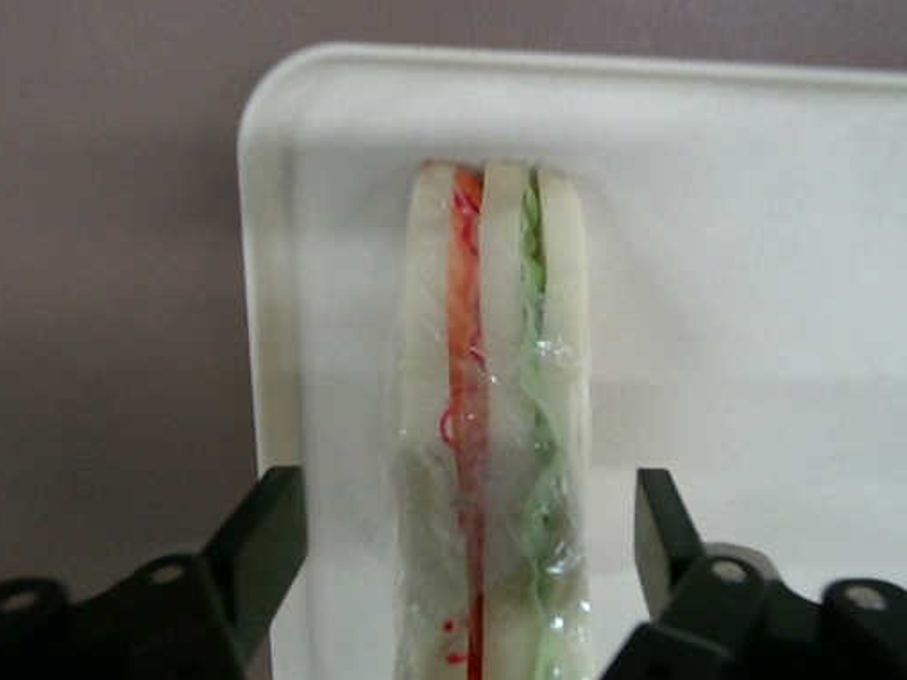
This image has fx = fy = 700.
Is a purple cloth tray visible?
Nope.
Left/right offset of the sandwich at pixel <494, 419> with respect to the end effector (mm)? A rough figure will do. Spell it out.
Five millimetres right.
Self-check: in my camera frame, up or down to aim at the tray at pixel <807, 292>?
Up.
